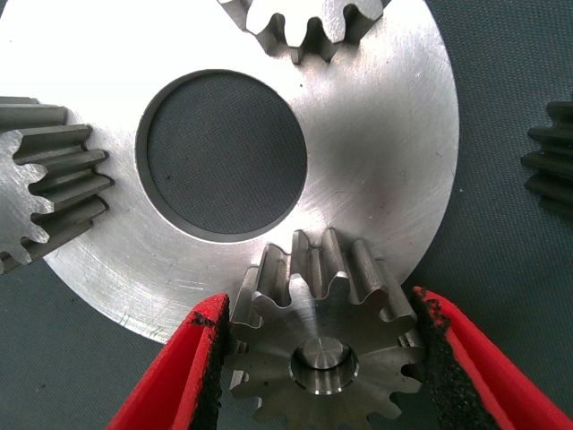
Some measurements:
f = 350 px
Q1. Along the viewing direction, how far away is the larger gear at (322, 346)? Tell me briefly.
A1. Somewhere near 8.6 centimetres.

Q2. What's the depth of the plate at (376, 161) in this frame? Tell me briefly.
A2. Depth: 9.9 centimetres.

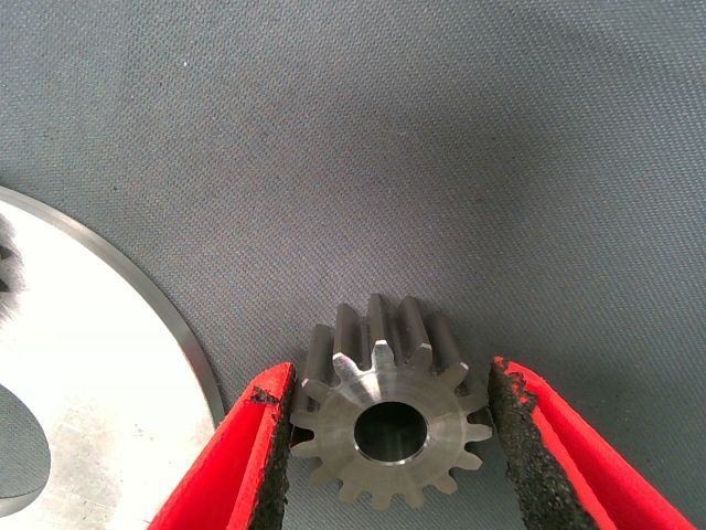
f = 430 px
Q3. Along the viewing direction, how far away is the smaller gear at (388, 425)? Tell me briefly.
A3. Somewhere near 8.8 centimetres.

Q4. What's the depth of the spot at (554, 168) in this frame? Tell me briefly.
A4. Depth: 9.6 centimetres.

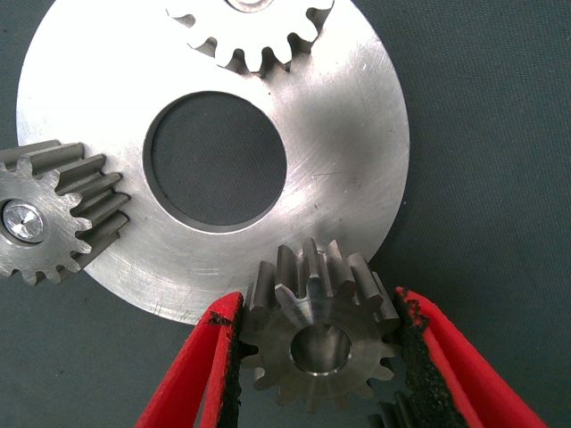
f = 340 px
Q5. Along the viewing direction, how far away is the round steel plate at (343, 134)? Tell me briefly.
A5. Somewhere near 11.8 centimetres.

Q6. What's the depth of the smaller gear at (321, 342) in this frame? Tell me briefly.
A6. Depth: 8.9 centimetres.

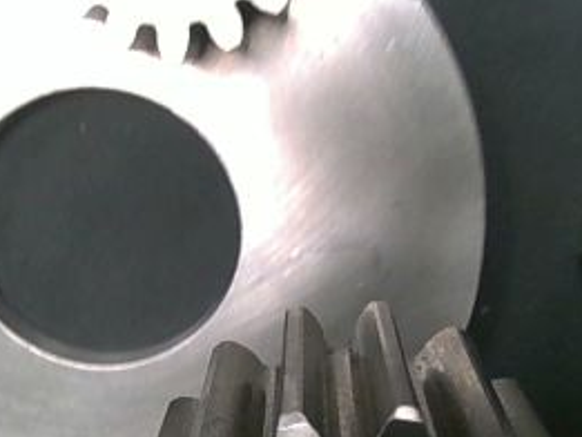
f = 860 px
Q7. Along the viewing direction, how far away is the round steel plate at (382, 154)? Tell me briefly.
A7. Somewhere near 14.9 centimetres.

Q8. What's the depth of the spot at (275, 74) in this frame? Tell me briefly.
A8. Depth: 14.7 centimetres.

